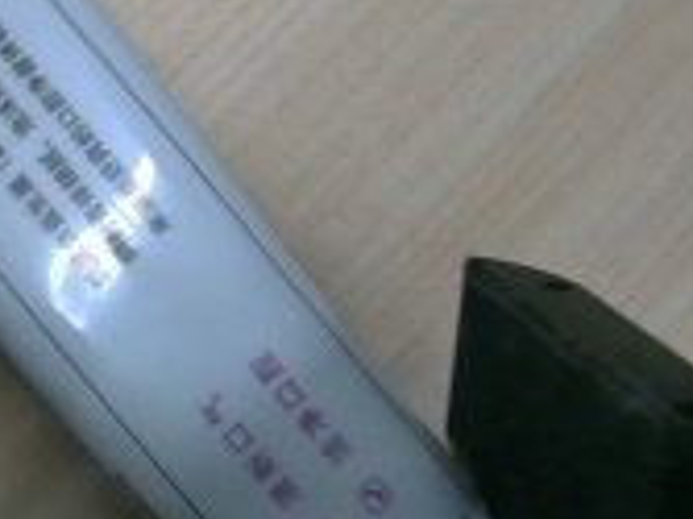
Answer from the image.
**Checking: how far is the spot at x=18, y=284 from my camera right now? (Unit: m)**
0.097 m

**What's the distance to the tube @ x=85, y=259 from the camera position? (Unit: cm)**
9.8 cm

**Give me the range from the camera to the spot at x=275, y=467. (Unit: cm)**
10.0 cm

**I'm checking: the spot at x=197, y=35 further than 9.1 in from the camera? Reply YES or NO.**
NO

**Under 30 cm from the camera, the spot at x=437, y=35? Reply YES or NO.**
YES

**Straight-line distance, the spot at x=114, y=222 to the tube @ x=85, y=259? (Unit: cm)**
0.5 cm

